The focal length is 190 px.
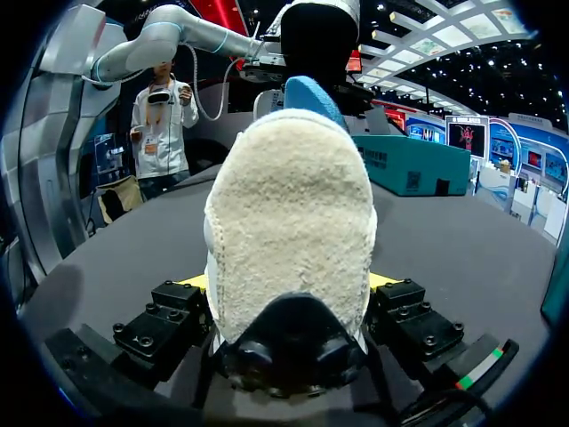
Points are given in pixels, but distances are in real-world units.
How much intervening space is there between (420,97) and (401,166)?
7512 millimetres

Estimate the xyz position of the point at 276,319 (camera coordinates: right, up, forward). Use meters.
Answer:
(-0.004, -0.036, 0.051)

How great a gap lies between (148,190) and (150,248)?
3.770 ft

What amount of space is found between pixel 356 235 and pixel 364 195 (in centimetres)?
1.4

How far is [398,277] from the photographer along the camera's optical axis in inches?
5.80

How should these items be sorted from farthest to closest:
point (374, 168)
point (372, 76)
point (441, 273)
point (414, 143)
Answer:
point (372, 76) > point (374, 168) > point (414, 143) > point (441, 273)

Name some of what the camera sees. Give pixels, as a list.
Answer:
- insole (311, 92)

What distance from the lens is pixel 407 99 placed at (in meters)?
4.99

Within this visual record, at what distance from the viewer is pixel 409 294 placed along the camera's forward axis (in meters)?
0.06

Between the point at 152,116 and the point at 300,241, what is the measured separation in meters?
1.40

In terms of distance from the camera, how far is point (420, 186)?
37.7cm

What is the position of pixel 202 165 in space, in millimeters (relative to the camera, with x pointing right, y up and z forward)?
(-1246, 557, 2486)

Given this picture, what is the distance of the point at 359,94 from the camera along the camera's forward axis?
16.5cm

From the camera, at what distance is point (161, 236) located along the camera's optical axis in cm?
22.4

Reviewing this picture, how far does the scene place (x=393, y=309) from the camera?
0.06 metres

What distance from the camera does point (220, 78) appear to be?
2.22 m

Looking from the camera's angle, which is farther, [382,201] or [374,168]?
[374,168]

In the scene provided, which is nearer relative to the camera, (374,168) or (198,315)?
(198,315)
